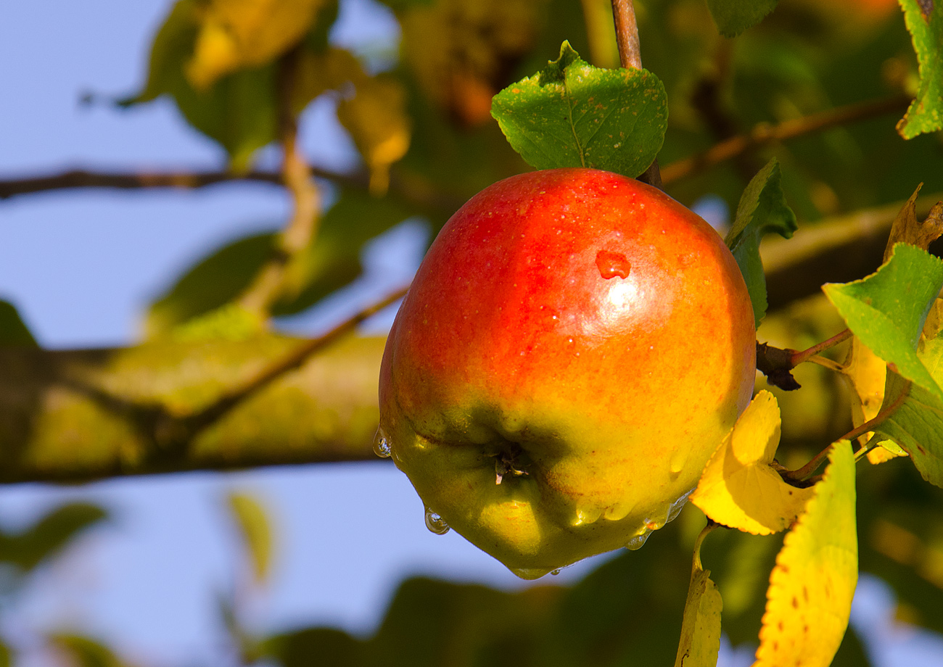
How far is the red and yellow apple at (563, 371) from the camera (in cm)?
104.4
